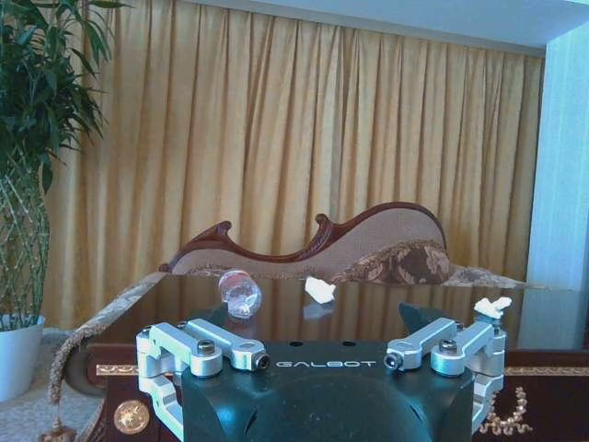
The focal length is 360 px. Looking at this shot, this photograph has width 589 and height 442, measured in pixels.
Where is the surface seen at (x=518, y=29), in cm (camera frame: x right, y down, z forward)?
(147.0, -130.0, 239.4)

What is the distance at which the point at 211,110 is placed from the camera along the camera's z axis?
2.56m

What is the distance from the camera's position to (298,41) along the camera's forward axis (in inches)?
103.25

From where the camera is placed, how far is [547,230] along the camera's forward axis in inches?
95.12

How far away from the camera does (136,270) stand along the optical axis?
252.5 centimetres

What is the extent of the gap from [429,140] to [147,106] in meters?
2.10

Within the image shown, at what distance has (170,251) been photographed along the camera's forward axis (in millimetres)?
2516

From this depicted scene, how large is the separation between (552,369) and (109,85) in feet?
9.00

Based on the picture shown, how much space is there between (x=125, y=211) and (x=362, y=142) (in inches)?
69.63

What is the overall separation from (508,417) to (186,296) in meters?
0.58

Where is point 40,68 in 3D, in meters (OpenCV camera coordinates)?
(-1.189, -0.726, 1.663)

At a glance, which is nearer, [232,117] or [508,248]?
[232,117]

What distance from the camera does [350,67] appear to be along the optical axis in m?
2.72

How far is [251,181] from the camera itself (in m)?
2.63

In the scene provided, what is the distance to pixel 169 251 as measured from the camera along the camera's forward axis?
2.52m

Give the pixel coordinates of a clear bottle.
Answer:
(240, 293)

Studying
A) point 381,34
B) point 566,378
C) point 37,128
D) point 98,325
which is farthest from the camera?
point 381,34

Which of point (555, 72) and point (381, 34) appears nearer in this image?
point (555, 72)
